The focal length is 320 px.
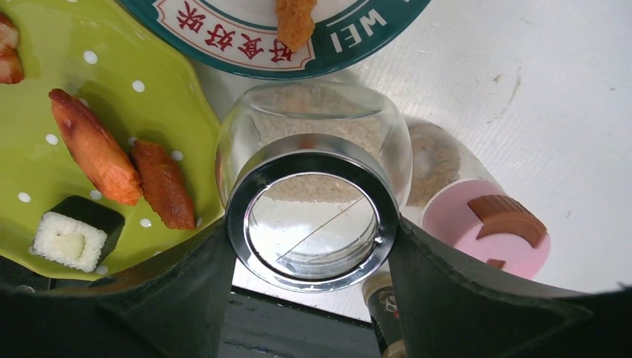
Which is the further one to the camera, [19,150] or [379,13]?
[19,150]

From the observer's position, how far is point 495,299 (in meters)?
0.06

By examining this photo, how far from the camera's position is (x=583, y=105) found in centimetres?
22.5

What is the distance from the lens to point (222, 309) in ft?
0.40

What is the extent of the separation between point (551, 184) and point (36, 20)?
36.0cm

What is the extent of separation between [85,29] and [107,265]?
0.528 feet

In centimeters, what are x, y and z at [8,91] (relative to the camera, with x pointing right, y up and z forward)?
(-18.4, 5.4, 19.1)

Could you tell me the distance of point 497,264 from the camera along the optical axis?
0.14 metres

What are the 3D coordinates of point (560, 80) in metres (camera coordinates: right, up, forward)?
(0.166, 0.069, 0.216)

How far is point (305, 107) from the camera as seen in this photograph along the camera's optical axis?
147mm

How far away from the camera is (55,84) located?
19.1cm

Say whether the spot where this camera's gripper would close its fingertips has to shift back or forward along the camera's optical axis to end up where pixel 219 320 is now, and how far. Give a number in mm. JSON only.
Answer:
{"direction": "back", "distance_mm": 30}

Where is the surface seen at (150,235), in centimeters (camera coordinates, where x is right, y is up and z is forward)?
(-12.3, -4.0, 23.8)

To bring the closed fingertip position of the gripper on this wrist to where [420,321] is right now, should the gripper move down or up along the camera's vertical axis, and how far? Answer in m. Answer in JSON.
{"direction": "down", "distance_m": 0.028}

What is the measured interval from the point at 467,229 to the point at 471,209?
0.034 ft

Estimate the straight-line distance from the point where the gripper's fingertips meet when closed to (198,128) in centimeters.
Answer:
10.6

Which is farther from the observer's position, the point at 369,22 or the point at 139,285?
the point at 369,22

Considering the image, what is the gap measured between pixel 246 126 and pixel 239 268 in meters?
0.16

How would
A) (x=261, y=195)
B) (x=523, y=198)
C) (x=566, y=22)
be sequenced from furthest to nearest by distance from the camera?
(x=523, y=198) → (x=566, y=22) → (x=261, y=195)

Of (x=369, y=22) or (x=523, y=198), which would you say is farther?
(x=523, y=198)

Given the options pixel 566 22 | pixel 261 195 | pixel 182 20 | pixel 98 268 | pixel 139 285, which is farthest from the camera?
pixel 98 268

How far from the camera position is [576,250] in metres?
0.28

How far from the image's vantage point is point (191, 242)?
10.6 centimetres

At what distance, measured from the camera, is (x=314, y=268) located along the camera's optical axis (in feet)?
0.43

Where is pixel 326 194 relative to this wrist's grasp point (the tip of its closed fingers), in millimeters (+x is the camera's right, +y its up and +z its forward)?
(5, 13, -24)

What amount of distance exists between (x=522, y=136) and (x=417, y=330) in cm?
19.0

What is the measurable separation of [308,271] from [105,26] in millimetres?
174
